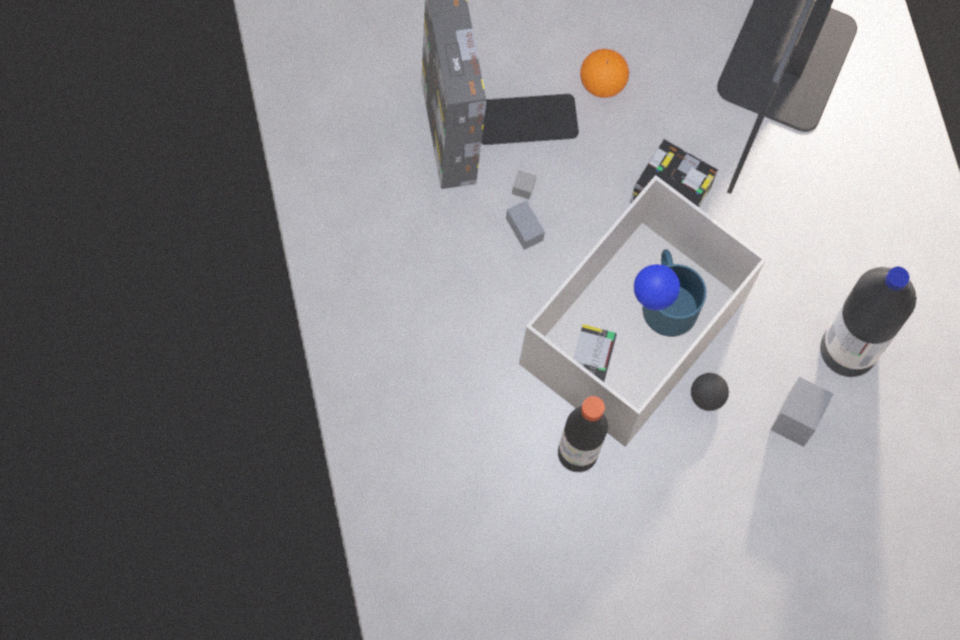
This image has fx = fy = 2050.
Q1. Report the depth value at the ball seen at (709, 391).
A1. 2.98 metres

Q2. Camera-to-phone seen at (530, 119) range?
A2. 3.16 metres

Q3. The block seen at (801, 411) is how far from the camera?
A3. 2.94 metres

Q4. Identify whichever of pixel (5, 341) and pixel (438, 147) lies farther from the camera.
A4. Pixel (5, 341)

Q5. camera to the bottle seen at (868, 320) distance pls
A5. 2.84 metres

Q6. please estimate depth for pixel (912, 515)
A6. 2.99 metres

